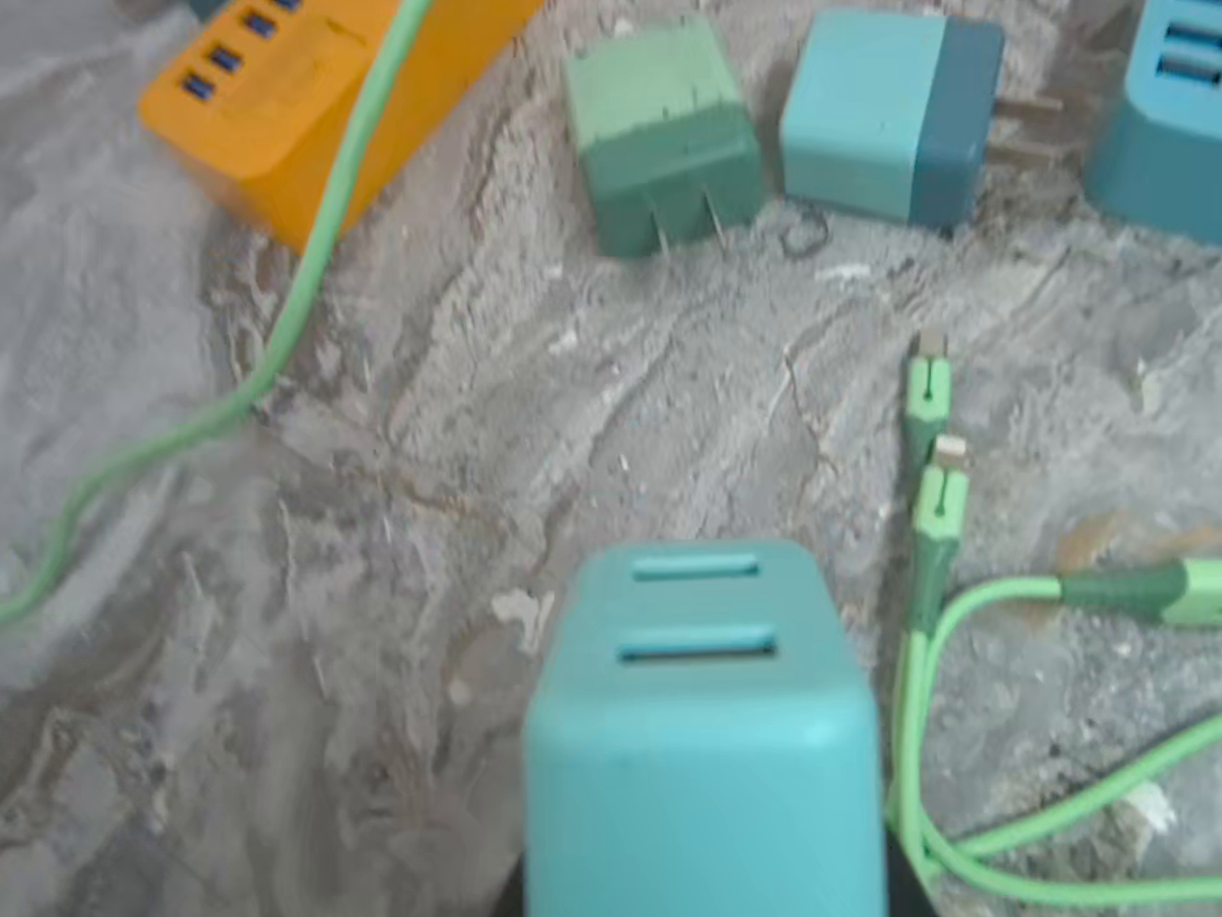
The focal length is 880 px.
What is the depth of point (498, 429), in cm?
20.0
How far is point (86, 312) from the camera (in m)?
0.228
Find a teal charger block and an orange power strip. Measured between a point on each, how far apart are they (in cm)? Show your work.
Teal charger block: at (700, 728), depth ~ 5.9 cm
Orange power strip: at (248, 102), depth ~ 20.7 cm
Gap in the image plane ~ 13.4 cm
Depth gap = 20.7 - 5.9 = 14.8 cm
Total distance = sqrt(gap in the image plane**2 + depth gap**2) = sqrt(13.4**2 + 14.8**2) = 20.0 cm
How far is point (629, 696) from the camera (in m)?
0.061
